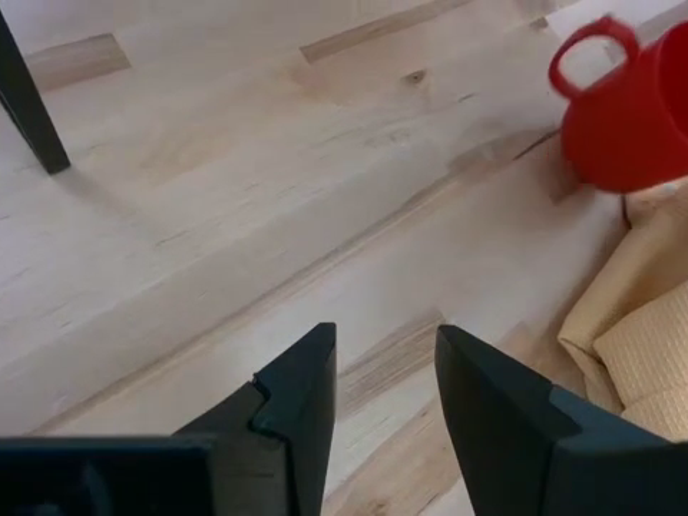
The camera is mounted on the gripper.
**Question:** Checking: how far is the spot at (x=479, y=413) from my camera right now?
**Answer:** 7.9cm

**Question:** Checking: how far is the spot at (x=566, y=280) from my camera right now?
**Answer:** 33.0cm

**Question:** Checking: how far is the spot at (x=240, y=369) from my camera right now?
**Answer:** 23.9cm

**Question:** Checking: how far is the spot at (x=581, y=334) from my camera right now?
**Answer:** 29.9cm

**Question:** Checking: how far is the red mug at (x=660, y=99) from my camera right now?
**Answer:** 25.6cm

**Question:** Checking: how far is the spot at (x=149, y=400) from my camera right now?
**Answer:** 22.1cm

